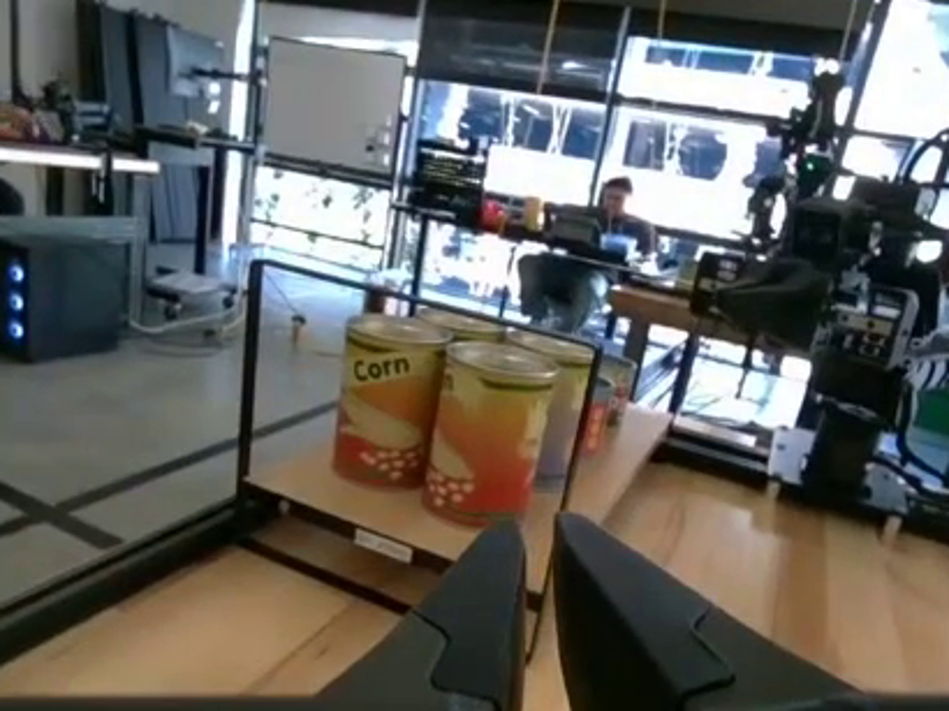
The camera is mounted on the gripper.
With respect to the fingers, the small can seen at (394, 343) is located on the left.
The estimated depth of the small can seen at (394, 343) from the camera is 448 mm.
